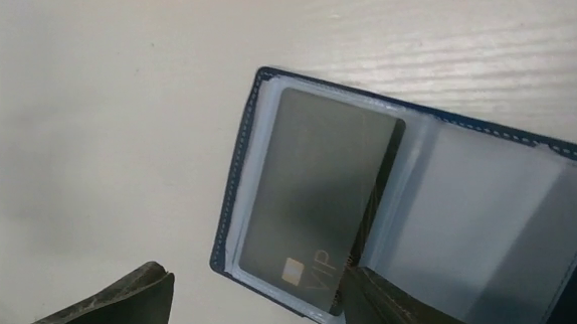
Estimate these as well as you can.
**Question:** is the dark navy-blue bifold card holder at (x=510, y=220) left or right of the black credit card in this picture?
**Answer:** Right

**Question:** Using the dark navy-blue bifold card holder at (x=510, y=220) as the origin, is the black credit card up or down along the image's vertical axis?
**Answer:** Up

